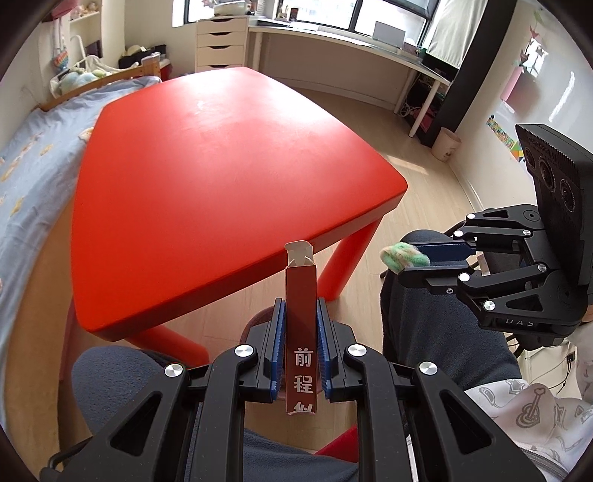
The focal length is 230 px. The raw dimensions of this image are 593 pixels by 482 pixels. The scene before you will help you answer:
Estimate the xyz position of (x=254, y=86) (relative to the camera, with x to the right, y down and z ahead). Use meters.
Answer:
(-0.113, -0.415, 0.509)

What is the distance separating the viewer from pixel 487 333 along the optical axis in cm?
18.4

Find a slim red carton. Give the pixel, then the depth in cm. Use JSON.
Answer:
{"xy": [301, 315], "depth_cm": 11.1}

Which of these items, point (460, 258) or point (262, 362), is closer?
point (262, 362)

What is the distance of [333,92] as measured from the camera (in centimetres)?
177.6

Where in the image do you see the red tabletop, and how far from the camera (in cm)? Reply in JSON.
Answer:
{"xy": [222, 176], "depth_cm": 29.2}

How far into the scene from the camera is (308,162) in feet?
1.10

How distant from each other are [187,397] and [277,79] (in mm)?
2225

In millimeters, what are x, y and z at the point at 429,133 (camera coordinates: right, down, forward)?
(1034, -855, 1444)

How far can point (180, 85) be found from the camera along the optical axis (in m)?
0.50

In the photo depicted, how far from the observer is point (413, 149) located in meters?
1.46

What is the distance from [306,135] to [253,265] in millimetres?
271

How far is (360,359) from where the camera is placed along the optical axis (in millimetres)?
71

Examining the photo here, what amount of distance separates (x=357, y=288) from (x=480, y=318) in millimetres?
685

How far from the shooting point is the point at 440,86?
1.25 m

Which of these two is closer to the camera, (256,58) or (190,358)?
(190,358)

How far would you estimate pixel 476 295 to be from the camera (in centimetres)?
10.4

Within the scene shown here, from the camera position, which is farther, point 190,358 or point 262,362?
point 190,358

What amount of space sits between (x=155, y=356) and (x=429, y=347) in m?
0.33
